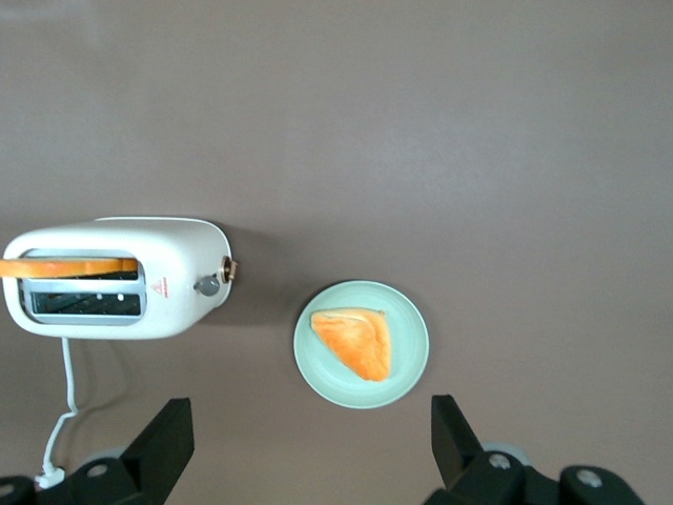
the small grey knob at [206, 286] along-axis offset from fingertips - 311 millimetres
jaw tip to the toaster distance - 346 millimetres
the small grey knob at [206, 286] L-R distance from jaws - left 147 millimetres
